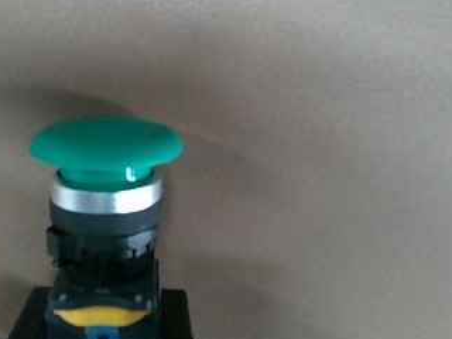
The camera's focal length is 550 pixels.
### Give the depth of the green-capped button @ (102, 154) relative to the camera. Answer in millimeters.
Approx. 133 mm.

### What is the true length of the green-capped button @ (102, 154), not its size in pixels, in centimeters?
Approx. 3.7 cm.

